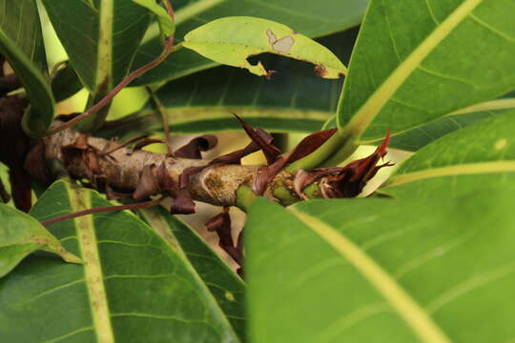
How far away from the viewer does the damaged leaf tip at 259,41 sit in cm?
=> 32 cm.
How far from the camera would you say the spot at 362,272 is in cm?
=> 25 cm.
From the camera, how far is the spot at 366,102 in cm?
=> 33 cm.
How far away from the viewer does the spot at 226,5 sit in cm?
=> 41 cm.
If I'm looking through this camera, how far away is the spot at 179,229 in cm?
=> 39 cm.
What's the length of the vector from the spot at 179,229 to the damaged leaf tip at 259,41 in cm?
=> 10 cm.
